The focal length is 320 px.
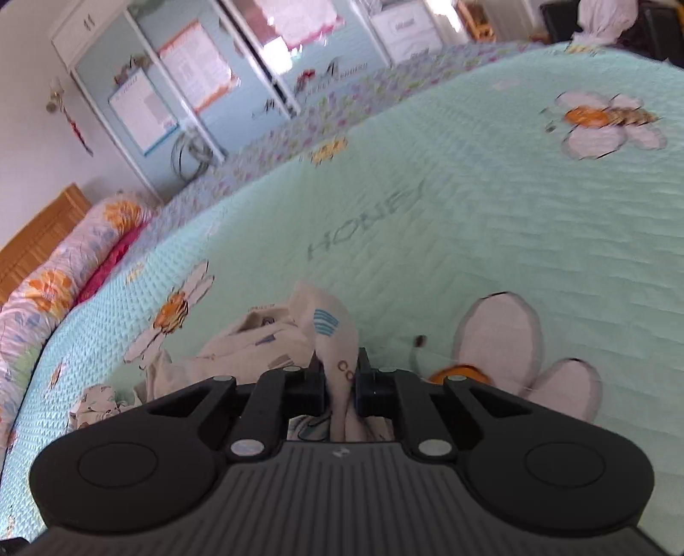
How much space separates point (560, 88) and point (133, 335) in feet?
2.357

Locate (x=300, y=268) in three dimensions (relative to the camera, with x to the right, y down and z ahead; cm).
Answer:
(-4.0, -1.0, 29.0)

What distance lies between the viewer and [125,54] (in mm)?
1463

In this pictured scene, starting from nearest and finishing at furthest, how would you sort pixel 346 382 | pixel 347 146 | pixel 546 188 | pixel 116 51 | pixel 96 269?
pixel 346 382, pixel 546 188, pixel 347 146, pixel 96 269, pixel 116 51

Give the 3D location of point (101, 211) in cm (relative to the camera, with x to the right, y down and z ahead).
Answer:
(-112.7, -31.4, 113.8)

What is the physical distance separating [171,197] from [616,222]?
2.700 metres

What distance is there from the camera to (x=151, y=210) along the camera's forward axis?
1396 millimetres

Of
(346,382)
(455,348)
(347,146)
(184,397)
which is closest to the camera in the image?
(184,397)

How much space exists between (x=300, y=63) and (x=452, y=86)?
167.0 centimetres

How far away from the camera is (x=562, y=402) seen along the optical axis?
0.105 meters

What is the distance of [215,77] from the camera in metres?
1.736

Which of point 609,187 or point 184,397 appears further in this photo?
point 609,187

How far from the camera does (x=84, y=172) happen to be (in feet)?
4.990

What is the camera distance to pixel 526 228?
7.35 inches

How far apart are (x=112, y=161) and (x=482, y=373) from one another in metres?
2.648

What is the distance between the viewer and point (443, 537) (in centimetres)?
3.4

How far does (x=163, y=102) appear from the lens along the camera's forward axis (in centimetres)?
177.8

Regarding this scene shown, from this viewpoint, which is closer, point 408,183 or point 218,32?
point 408,183

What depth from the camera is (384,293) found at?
0.211 meters

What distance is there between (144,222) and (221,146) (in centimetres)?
100.8

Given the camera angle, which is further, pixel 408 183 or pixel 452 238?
pixel 408 183

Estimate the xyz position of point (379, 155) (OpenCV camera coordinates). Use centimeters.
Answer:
(4.7, -16.8, 40.6)

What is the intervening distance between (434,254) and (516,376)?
109mm
